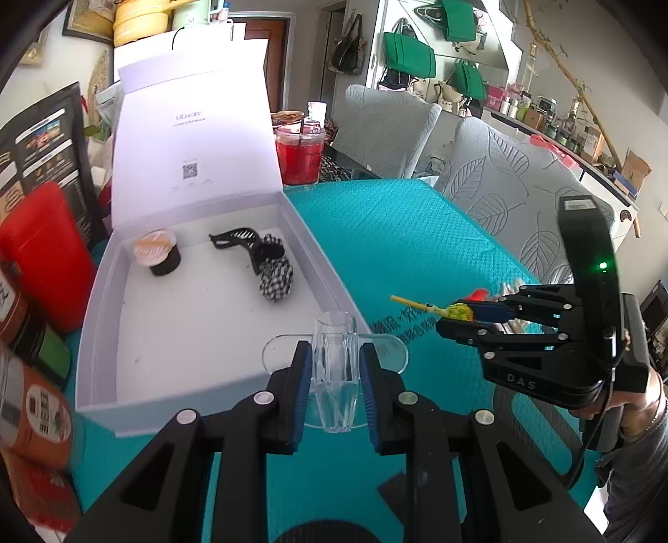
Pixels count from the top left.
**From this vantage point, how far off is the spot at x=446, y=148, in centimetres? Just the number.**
175.8

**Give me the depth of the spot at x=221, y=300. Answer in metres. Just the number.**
0.238

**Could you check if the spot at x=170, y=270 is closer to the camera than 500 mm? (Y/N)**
Y.

